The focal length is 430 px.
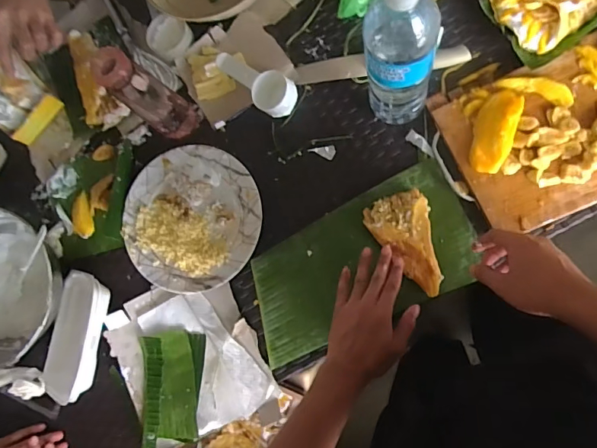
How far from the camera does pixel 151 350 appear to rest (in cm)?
64.6

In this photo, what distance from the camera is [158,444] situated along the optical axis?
619 millimetres

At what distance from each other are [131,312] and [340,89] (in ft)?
1.526

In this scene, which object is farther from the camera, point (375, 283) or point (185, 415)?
point (185, 415)

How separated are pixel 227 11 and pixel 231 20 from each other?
0.052 feet

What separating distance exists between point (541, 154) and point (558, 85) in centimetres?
9.5

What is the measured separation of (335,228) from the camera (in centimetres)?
62.5

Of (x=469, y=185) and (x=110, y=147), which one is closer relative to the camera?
(x=469, y=185)

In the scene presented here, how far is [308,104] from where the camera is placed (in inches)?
25.56

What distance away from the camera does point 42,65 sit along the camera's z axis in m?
0.711

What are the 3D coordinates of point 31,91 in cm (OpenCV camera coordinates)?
(-44.0, -21.8, 71.3)

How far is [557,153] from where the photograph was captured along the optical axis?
549 mm

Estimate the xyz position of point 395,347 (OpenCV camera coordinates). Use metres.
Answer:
(0.117, 0.149, 0.520)

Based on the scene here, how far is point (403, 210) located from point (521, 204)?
0.147 meters

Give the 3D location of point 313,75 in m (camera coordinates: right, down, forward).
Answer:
(0.022, -0.225, 0.654)

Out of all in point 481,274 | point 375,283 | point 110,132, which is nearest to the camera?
point 481,274

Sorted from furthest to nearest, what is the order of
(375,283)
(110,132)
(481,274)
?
(110,132) → (375,283) → (481,274)

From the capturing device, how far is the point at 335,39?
0.651 m

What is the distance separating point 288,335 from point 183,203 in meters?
0.253

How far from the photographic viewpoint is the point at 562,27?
549 mm

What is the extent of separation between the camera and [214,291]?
0.639 metres

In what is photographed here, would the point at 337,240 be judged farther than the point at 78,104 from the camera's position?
No

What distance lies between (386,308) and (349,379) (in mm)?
105
